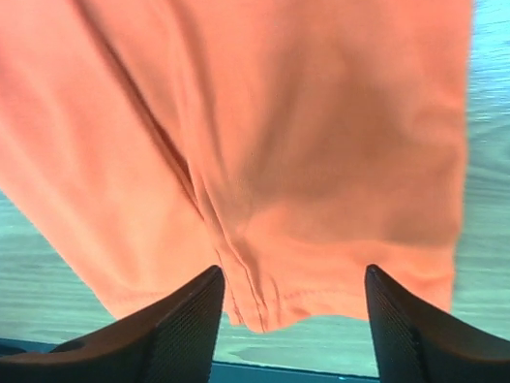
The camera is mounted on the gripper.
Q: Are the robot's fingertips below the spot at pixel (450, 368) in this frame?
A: no
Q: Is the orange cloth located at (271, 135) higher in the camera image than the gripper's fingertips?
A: yes
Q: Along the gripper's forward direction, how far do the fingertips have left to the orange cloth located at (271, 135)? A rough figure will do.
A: 4 cm
